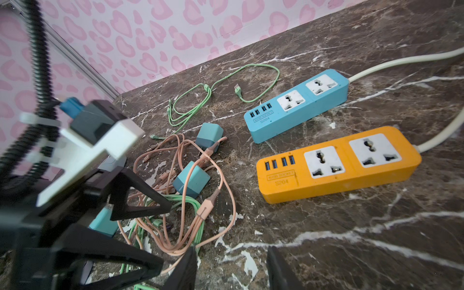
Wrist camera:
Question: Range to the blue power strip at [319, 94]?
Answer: 24.4 cm

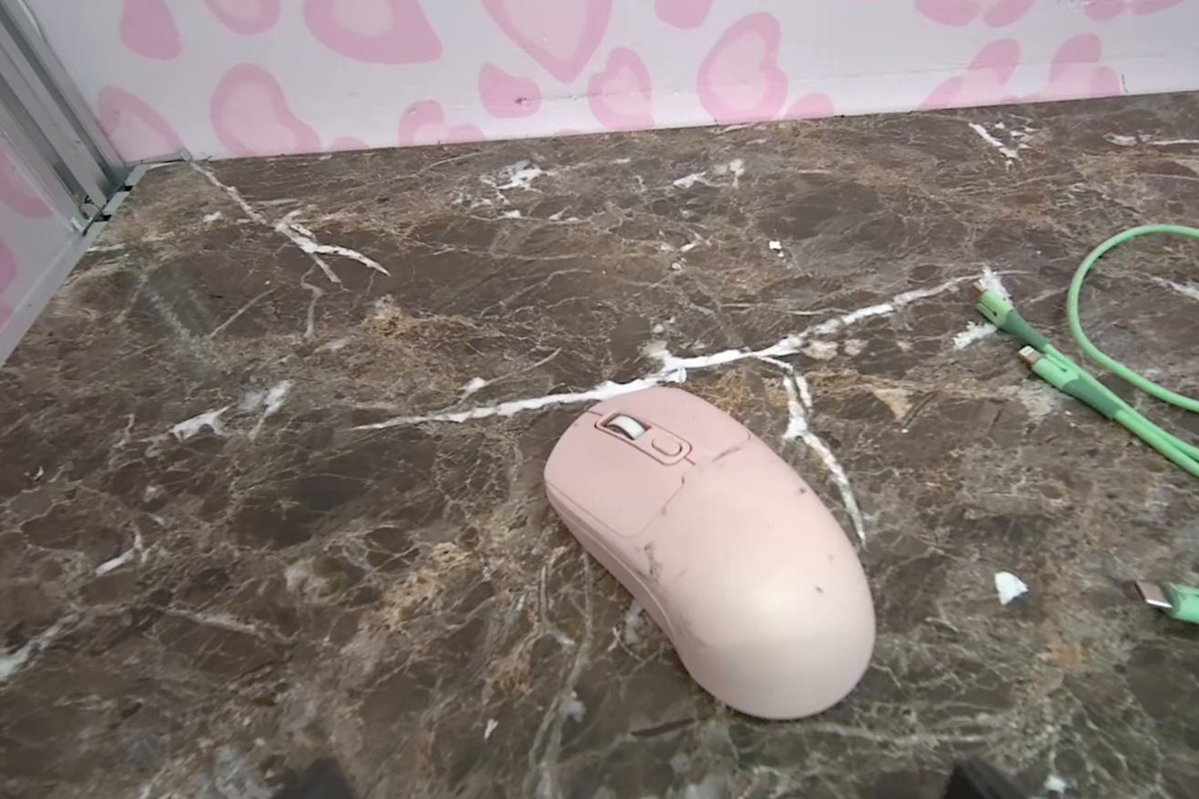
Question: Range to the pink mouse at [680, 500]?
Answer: 16.7 cm

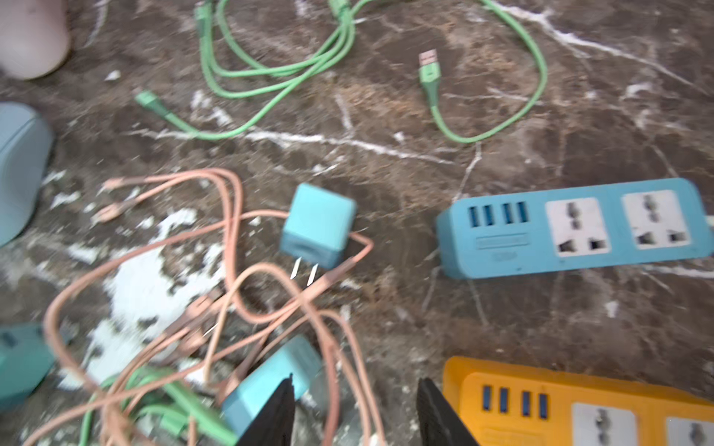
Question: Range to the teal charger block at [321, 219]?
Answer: 16.4 cm

